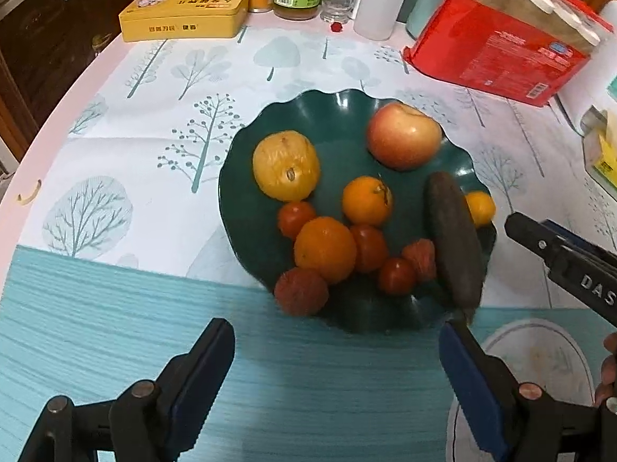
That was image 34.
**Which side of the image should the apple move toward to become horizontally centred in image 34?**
Left

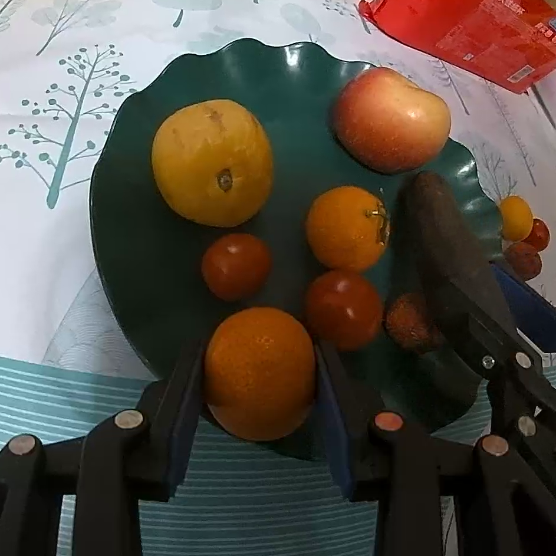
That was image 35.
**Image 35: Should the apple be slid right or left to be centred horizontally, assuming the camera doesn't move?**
Left

